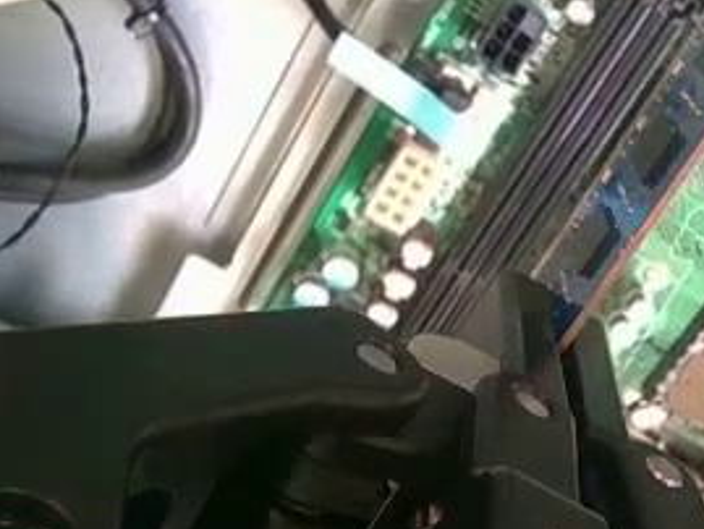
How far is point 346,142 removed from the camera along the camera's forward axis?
0.25 metres

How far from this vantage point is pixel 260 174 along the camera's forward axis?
10.38 inches

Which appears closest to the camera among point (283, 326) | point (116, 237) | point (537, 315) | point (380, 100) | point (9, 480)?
point (9, 480)

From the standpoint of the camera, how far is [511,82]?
0.23 m

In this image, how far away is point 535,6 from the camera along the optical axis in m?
0.23

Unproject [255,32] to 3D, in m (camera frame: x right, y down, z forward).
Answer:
(-0.021, -0.053, 0.251)

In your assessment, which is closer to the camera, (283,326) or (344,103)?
(283,326)

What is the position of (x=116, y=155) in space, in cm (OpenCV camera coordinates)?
(-5.6, -2.6, 26.6)

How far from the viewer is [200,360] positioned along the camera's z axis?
97 mm

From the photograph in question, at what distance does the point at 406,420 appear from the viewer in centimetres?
10.9

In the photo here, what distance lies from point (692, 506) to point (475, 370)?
31 millimetres

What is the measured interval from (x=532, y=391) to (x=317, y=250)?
13.8cm

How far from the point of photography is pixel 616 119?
23.1cm

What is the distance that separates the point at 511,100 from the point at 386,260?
47 millimetres

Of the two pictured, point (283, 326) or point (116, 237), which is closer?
point (283, 326)

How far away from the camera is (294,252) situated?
256 millimetres

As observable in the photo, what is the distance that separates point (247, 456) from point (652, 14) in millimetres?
160

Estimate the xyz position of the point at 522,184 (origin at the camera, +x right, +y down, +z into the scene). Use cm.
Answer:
(3.9, -1.8, 23.9)

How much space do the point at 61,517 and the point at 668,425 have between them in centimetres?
22.1

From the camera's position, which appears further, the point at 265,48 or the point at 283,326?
the point at 265,48

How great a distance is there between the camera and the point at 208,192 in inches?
10.53

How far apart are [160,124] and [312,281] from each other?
0.169ft

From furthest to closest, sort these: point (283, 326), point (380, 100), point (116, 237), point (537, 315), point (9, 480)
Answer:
point (116, 237), point (380, 100), point (537, 315), point (283, 326), point (9, 480)
